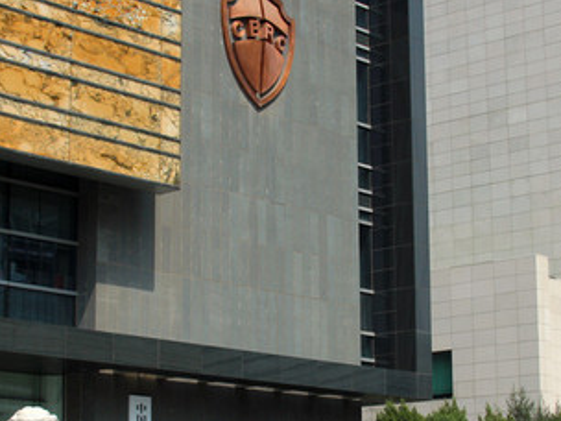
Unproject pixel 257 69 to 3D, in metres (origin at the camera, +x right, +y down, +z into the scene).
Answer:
(-0.63, -3.83, 36.38)

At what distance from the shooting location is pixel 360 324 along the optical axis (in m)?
38.4

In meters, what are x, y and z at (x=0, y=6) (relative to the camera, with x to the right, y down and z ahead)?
(-6.05, -4.41, 28.90)

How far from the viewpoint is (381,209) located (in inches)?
1557

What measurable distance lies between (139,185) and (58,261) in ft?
8.96

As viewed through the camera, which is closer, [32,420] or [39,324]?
[32,420]

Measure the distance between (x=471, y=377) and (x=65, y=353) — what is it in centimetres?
2500

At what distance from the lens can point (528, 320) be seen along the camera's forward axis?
5024 cm

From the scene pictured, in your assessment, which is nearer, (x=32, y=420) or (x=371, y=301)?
(x=32, y=420)

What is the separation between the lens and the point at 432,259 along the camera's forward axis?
199 ft

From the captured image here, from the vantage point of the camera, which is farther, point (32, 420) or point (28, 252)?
point (28, 252)

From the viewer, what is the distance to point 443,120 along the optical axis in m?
61.4

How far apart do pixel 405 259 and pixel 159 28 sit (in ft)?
35.6

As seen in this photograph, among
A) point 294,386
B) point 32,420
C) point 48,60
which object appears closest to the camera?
point 32,420

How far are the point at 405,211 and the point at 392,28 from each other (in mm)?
5836

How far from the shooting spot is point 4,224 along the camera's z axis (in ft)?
102

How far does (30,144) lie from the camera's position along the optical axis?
94.6ft

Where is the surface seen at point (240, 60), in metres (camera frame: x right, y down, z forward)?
(-1.07, -4.05, 36.09)

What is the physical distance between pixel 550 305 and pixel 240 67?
66.8 ft

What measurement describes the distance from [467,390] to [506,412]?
2.35m

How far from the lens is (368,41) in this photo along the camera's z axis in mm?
41094

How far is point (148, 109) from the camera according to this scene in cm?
3159

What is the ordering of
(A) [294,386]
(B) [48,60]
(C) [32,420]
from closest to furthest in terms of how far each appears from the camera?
(C) [32,420], (B) [48,60], (A) [294,386]
